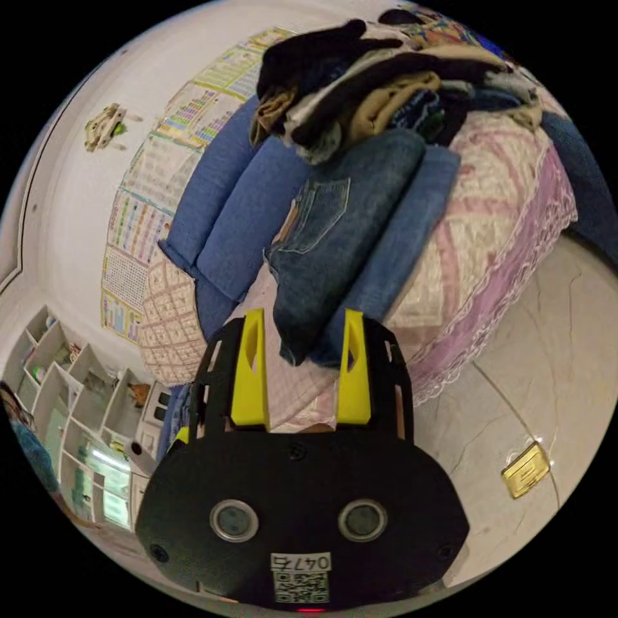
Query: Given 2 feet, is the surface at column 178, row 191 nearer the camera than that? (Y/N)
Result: N
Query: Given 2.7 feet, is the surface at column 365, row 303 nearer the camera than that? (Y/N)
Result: Y
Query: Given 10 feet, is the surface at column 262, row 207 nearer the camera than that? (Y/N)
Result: Y
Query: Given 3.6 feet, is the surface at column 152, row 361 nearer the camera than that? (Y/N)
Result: N
